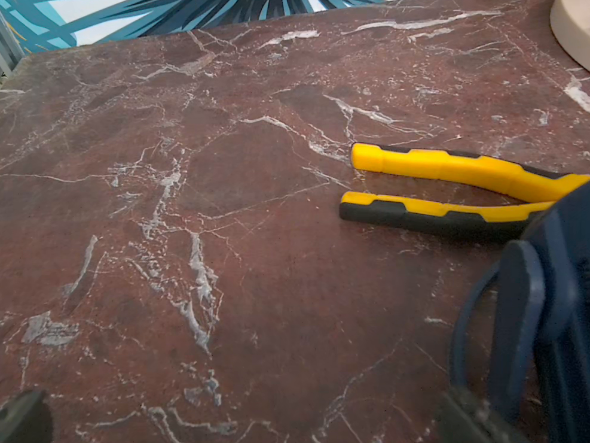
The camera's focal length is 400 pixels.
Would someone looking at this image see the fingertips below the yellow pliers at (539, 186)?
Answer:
yes
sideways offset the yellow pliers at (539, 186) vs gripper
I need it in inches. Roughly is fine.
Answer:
right: 6
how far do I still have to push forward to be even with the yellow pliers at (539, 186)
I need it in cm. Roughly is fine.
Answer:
12
